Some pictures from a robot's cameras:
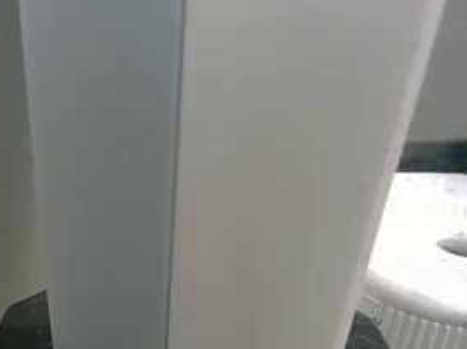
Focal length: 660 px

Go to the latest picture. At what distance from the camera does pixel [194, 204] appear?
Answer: 5.3 centimetres
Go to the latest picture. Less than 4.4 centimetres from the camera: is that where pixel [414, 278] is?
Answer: No
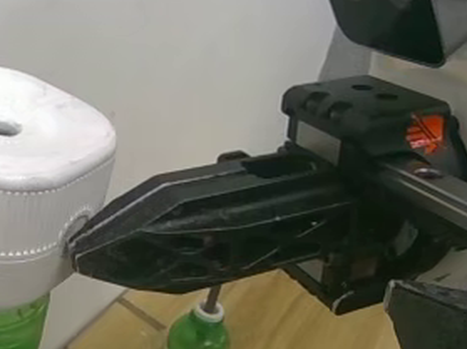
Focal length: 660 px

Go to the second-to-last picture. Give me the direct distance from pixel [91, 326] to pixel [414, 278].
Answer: 6.6 centimetres
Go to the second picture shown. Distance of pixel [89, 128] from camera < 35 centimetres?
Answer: Yes
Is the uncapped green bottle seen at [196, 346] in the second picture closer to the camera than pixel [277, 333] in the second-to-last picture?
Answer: No
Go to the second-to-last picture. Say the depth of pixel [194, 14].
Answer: 4.9 centimetres
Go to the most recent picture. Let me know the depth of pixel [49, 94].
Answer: 17.6 centimetres
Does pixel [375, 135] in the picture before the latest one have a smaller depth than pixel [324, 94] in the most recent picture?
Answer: Yes
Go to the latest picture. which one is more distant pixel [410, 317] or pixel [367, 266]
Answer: Pixel [367, 266]
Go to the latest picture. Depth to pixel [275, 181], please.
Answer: 17.5 centimetres
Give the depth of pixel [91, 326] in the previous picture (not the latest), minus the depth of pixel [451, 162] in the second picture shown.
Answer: -12.0 centimetres
